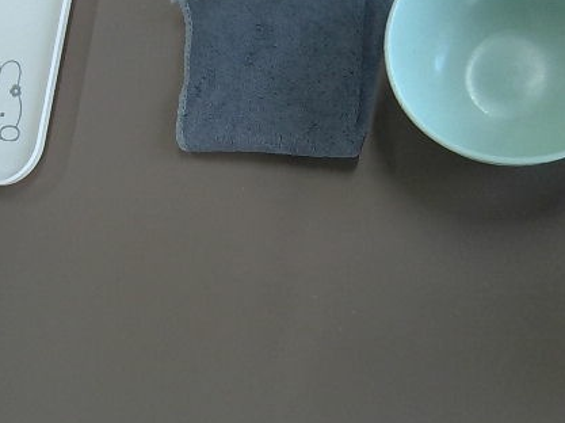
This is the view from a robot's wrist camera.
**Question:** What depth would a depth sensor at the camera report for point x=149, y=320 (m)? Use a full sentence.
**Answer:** From where the picture was taken, point x=149, y=320 is about 0.410 m away.

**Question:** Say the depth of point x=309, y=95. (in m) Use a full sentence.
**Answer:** The distance from the camera to point x=309, y=95 comes out to 0.397 m.

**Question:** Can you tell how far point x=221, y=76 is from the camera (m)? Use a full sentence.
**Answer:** The estimated depth of point x=221, y=76 from the camera is 0.417 m.

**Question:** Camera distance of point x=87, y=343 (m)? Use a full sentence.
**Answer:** The depth of point x=87, y=343 is 0.420 m.

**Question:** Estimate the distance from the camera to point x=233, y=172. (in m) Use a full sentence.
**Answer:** The distance between the lens and point x=233, y=172 is 0.412 m.

